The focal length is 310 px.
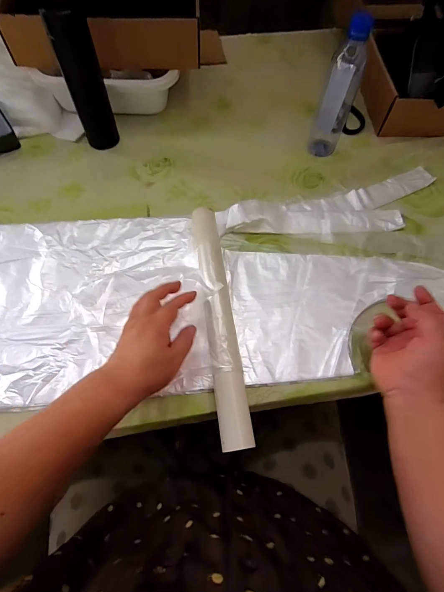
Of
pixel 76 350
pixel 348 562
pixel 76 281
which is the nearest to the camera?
pixel 348 562

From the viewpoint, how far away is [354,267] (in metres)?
0.495

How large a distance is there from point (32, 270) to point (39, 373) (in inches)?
6.63

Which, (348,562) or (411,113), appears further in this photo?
(411,113)

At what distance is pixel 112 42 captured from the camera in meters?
0.562

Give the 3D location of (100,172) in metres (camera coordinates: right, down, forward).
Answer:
(-0.234, -0.238, 0.597)

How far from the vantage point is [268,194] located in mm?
581

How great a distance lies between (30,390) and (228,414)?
0.874ft

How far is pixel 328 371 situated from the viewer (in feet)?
1.383

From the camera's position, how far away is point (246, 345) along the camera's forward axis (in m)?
0.445

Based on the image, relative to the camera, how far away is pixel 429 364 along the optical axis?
33.6cm

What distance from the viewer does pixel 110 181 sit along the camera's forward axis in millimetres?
591

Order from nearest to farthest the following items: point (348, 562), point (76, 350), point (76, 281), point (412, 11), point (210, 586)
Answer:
point (210, 586), point (348, 562), point (76, 350), point (76, 281), point (412, 11)

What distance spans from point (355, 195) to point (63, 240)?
1.705 ft

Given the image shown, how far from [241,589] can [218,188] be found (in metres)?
0.550

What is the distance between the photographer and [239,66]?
0.768m

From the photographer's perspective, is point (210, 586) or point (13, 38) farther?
point (13, 38)

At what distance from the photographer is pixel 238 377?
0.394 metres

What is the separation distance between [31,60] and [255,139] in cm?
45.1

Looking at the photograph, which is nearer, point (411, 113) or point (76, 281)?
point (76, 281)

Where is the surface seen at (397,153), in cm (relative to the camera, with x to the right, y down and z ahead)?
(34.8, -28.2, 62.3)

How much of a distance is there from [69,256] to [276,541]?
18.36 inches

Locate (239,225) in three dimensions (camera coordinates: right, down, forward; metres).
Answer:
(0.030, -0.118, 0.524)
